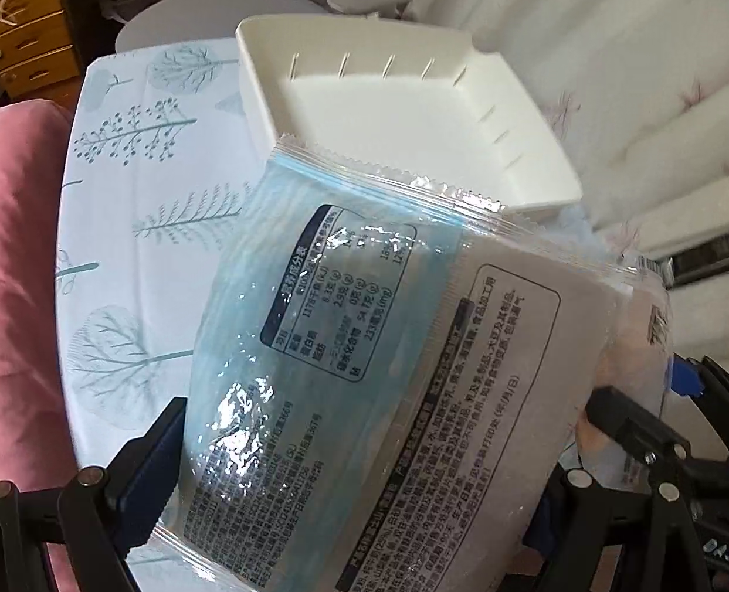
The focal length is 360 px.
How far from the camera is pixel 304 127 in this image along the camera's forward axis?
0.334m

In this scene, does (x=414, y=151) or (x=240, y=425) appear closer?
(x=240, y=425)

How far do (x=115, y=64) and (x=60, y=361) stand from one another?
339mm

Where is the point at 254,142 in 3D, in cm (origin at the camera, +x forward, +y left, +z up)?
(31.2, 10.3, 14.8)

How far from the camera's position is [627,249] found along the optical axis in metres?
0.411

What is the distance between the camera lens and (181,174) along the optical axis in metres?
0.283

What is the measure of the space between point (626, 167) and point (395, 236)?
49.1cm

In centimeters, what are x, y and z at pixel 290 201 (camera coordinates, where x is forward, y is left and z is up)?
(9.3, 1.9, 2.5)

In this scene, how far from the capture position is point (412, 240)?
84 mm

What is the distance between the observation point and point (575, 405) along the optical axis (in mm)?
73

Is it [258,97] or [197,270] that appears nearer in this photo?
[258,97]

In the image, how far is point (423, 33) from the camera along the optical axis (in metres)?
0.333

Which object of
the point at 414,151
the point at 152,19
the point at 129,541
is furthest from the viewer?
the point at 152,19

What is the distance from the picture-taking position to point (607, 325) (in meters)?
0.076

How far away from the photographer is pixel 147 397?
0.232 m

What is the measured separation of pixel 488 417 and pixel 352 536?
42 millimetres

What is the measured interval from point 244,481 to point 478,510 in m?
0.057

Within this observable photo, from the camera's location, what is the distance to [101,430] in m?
0.211

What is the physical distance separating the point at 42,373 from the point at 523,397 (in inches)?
22.68

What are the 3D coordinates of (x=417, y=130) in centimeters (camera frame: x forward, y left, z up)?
(38.6, -6.5, 19.1)

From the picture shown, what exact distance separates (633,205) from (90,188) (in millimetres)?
635

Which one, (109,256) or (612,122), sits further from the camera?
(612,122)

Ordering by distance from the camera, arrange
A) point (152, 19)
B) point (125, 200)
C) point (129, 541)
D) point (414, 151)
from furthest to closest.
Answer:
point (152, 19)
point (414, 151)
point (125, 200)
point (129, 541)
